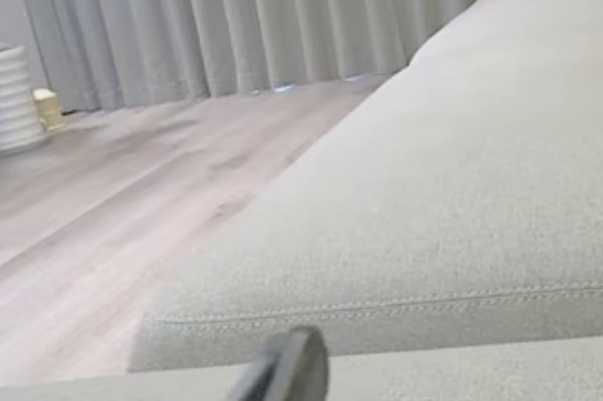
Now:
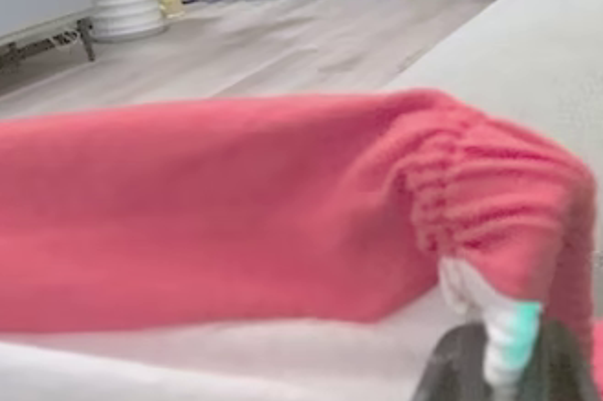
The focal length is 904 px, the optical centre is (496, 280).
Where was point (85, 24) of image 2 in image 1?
out of view
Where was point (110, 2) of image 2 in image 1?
out of view
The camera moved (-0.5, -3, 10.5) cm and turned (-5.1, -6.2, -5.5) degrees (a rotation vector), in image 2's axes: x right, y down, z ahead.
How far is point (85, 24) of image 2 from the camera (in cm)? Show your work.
In image 1: out of view, so can't triangulate
Depth by eye ≈ 314.8 cm
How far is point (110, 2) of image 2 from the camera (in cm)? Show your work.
In image 1: out of view, so can't triangulate
Depth by eye ≈ 321.5 cm
